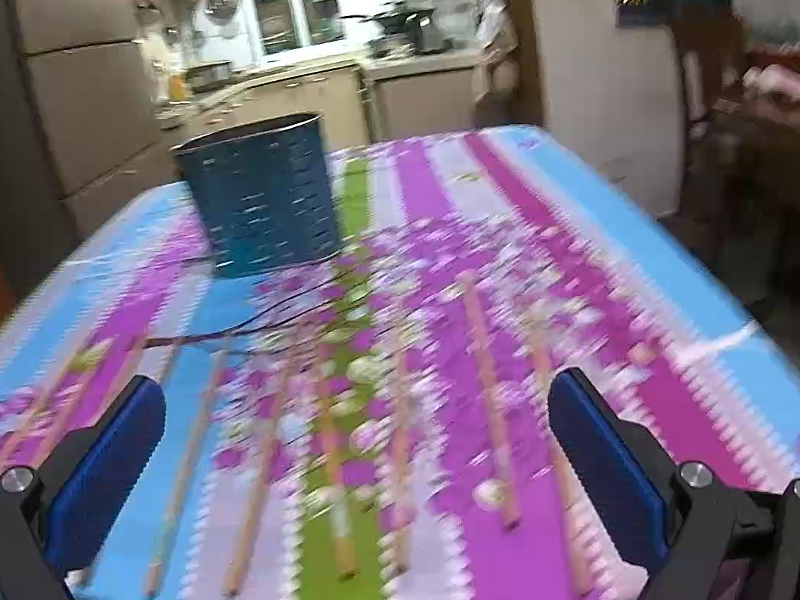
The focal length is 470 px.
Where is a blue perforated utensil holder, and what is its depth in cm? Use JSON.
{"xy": [255, 179], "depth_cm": 42.9}
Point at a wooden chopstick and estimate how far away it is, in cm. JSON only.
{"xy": [339, 517], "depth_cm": 21.1}
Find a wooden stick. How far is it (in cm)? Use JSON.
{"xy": [499, 439], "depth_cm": 24.0}
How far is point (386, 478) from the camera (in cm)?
23.2
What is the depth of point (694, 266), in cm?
33.2
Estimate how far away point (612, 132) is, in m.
1.573
